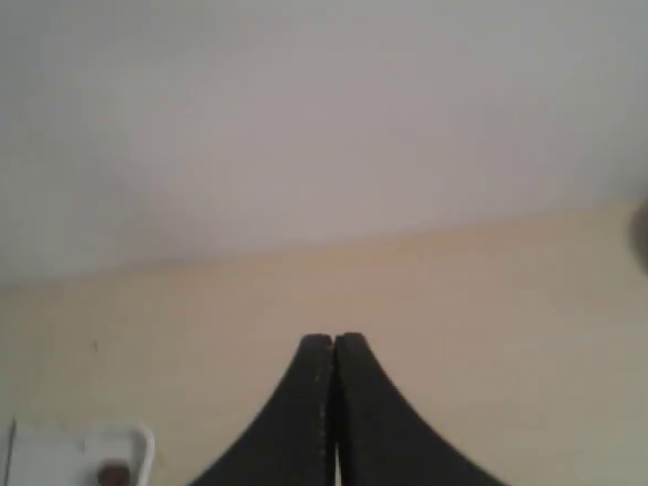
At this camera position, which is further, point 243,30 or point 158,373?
point 158,373

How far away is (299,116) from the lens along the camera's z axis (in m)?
0.487

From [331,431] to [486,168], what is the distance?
491mm

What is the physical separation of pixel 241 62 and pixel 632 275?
409 millimetres

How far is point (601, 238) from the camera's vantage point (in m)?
0.559

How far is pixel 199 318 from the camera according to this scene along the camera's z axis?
0.557 m

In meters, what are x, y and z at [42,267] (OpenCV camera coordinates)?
(-0.313, 0.027, 0.610)

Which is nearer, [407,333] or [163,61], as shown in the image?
[163,61]

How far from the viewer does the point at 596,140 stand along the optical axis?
20.98 inches

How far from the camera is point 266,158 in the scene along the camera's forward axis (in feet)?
1.703

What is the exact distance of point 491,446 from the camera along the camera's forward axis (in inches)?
16.52

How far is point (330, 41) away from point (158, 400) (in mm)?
344

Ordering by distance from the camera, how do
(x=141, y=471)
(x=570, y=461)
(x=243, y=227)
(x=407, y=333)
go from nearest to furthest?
1. (x=570, y=461)
2. (x=141, y=471)
3. (x=407, y=333)
4. (x=243, y=227)

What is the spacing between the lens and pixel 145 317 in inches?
22.41

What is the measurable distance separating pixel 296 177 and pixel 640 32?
1.065 feet

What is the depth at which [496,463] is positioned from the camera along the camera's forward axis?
0.410 m

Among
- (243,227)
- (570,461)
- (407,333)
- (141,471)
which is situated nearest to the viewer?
(570,461)

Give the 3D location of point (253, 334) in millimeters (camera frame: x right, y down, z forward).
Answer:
(-69, 89, 532)

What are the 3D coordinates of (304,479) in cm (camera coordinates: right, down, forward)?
(-0.2, 2.9, 6.8)

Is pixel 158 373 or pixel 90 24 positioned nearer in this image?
pixel 90 24

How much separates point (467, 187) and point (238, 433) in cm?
32.6

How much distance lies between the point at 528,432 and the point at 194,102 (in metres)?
0.383

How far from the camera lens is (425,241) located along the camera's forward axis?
59.3 cm
